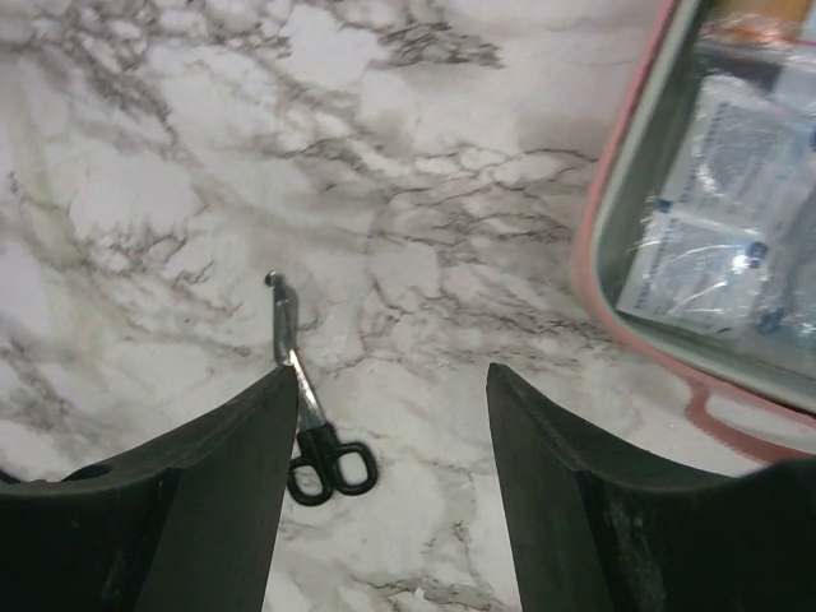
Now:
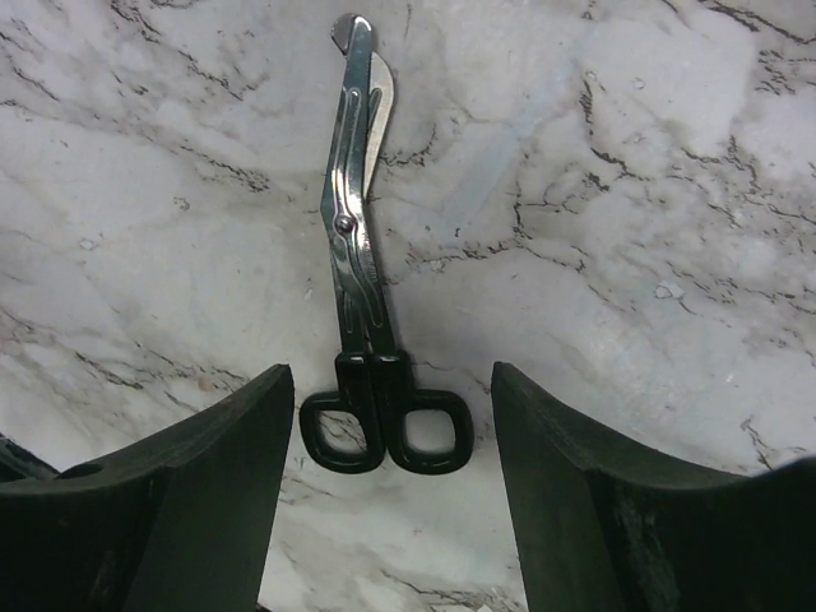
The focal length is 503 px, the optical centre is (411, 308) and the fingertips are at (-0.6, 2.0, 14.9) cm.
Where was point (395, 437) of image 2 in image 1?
[335, 475]
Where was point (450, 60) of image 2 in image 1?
[317, 281]
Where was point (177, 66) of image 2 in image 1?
[203, 307]
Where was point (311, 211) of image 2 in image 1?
[270, 360]
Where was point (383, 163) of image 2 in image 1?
[298, 331]
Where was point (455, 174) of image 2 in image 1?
[331, 328]
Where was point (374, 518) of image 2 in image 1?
[339, 537]
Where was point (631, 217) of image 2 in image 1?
[413, 331]
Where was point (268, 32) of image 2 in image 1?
[239, 285]
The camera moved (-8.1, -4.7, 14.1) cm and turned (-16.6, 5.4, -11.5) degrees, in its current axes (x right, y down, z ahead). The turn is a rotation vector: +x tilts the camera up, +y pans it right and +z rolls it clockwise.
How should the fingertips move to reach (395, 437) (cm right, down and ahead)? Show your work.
Match in image 1: (335, 475)
Lens distortion: small
Corrected for the turn = (335, 475) rotated by (16.6, -5.4, 11.5) degrees = (274, 304)
Disparity in y = 304 − 437 = -133 px
Pixels from centre = 304 − 308 = -4 px
Depth = (focal length × move down − pixels from centre × move ahead) ÷ disparity = (503 × (-4.7) − (-4) × 14.1) ÷ (-133) = (-2364.1 − (-56.4)) ÷ (-133) = -2307.7 ÷ (-133) = 17.4 cm
Right of the camera = (x − centre x) × depth ÷ focal length = (395 − 411) × 17.4 ÷ 503 = -0.6 cm
Down from the camera = (y − centre y) × depth ÷ focal length = (437 − 308) × 17.4 ÷ 503 = 4.5 cm
From the fingertips = (right, down, depth) − fingertips = (-0.6, 4.5, 17.4) − (-0.6, 2.0, 14.9) = (0.0, 2.5, 2.5) cm
Would the fingertips close on that exact spot? no
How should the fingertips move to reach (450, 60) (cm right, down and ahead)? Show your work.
Match in image 1: (317, 281)
Lens distortion: small
Corrected for the turn = (317, 281) rotated by (16.6, -5.4, 11.5) degrees = (282, 101)
Disparity in x = 282 − 450 = -168 px
Pixels from centre = 282 − 411 = -129 px
Depth = (focal length × move right − pixels from centre × move ahead) ÷ disparity = (503 × (-8.1) − (-129) × 14.1) ÷ (-168) = (-4074.3 − (-1818.9)) ÷ (-168) = -2255.4 ÷ (-168) = 13.4 cm
Right of the camera = (x − centre x) × depth ÷ focal length = (450 − 411) × 13.4 ÷ 503 = 1.0 cm
Down from the camera = (y − centre y) × depth ÷ focal length = (60 − 308) × 13.4 ÷ 503 = -6.6 cm
From the fingertips = (right, down, depth) − fingertips = (1.0, -6.6, 13.4) − (-0.6, 2.0, 14.9) = (1.6, -8.6, -1.5) cm
Would the fingertips close on that exact spot? no
